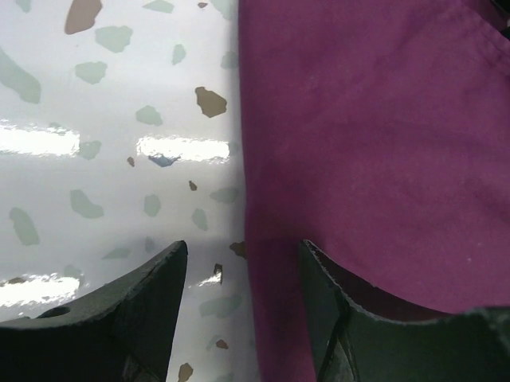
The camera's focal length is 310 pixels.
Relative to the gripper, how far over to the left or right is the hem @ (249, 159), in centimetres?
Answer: 0.2 cm right
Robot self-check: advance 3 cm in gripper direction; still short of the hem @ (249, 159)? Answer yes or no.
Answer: yes
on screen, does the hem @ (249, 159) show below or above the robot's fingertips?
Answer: above
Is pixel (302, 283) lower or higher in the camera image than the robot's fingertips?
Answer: lower
